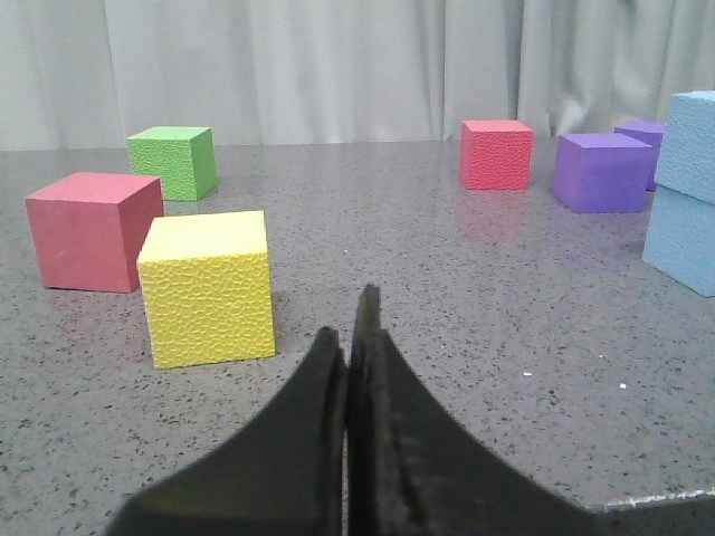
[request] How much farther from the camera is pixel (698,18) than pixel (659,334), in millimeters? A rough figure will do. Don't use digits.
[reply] four hundred seventy-three millimetres
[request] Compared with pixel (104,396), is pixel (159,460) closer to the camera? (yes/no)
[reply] yes
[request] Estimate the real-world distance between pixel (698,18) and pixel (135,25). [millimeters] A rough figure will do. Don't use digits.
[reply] seven hundred sixty-seven millimetres
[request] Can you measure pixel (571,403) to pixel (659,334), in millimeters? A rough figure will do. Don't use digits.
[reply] ninety millimetres
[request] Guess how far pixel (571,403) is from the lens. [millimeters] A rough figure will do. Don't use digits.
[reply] two hundred fifty-one millimetres
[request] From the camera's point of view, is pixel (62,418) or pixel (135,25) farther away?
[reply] pixel (135,25)
